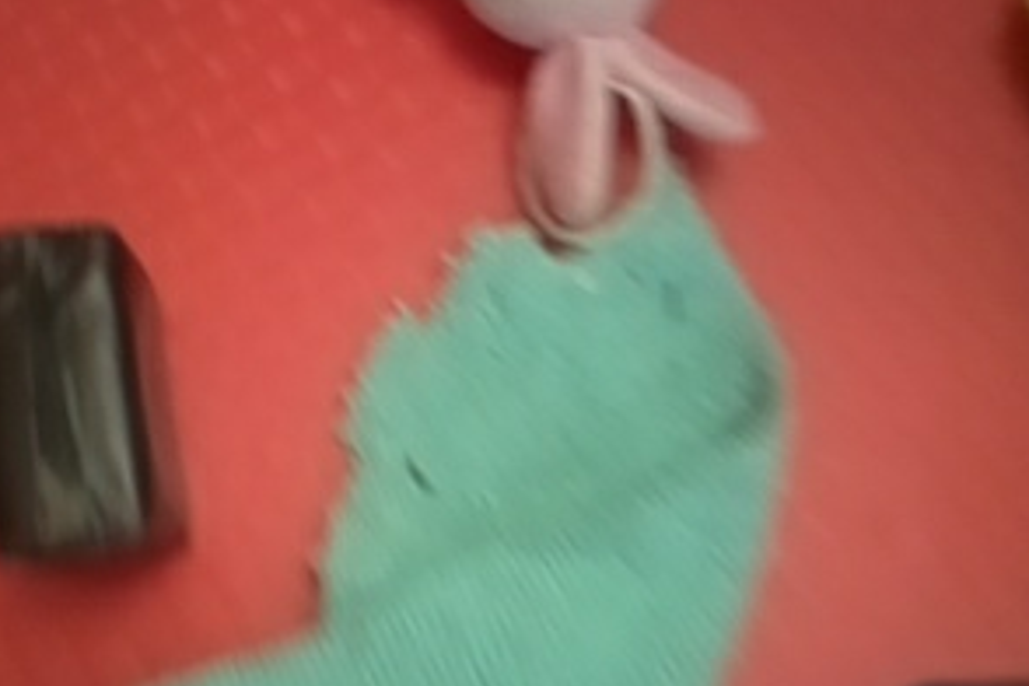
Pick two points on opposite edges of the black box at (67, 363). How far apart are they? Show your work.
Real span: about 4.8 cm
Edge pixels: (51, 225), (92, 566)
Span in the image = sqrt((92 - 51)^2 + (566 - 225)^2) = 343 px
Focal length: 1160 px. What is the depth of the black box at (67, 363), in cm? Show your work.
Depth = focal length * real span / span in the image = 1160 * 4.8 / 343 = 16.2 cm
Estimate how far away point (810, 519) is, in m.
0.194
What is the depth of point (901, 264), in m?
0.204
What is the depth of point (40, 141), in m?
0.199
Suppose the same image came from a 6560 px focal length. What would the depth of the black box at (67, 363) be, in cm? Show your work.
Depth = focal length * real span / span in the image = 6560 * 4.8 / 343 = 91.8 cm
